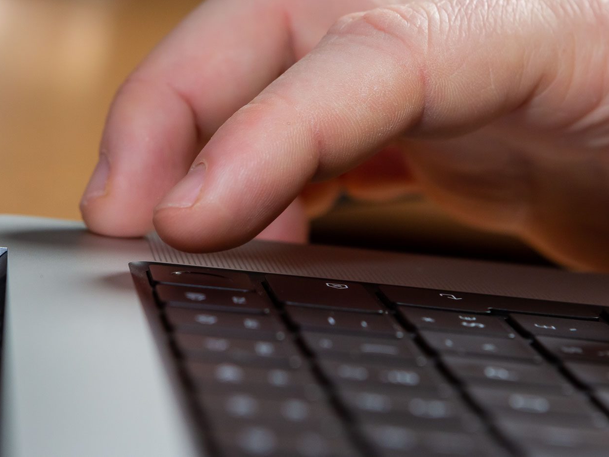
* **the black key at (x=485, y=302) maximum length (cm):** 3.4
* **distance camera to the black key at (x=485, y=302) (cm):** 16.1
